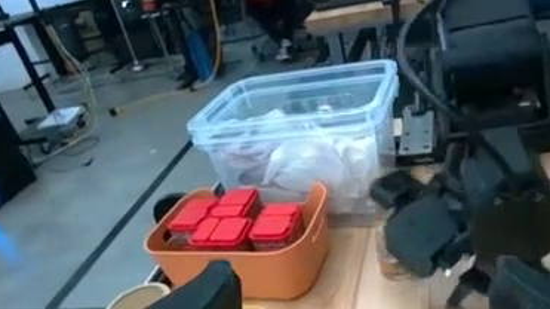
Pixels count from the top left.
(1) How far do I need to slide sideways to line up with the orange tray seen at (277, 272)? (Unit: centimeters) Format: JSON Positive means right.
Solution: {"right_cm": -5.7}
(2) Give me the range from the camera to the orange tray seen at (277, 272). (Unit: centimeters) Format: JSON
Solution: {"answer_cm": 52.0}
